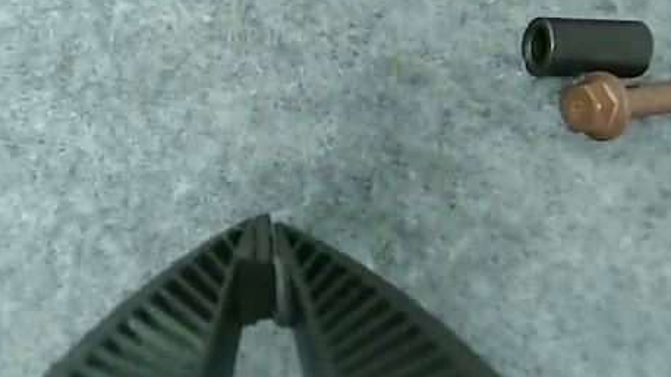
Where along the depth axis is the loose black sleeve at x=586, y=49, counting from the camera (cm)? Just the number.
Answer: 19.6
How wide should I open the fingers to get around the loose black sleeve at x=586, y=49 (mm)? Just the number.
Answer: 16
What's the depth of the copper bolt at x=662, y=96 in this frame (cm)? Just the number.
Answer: 19.9
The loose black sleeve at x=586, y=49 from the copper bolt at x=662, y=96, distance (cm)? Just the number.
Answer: 2.8
